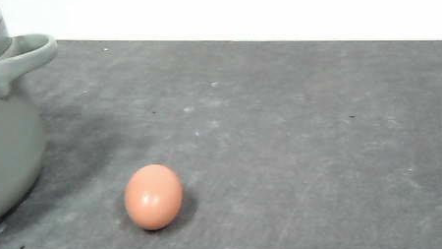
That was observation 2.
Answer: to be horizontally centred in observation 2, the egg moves right.
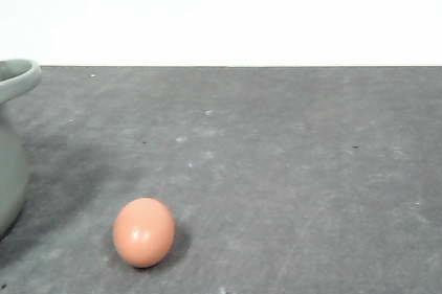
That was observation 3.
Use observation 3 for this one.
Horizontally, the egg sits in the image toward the left.
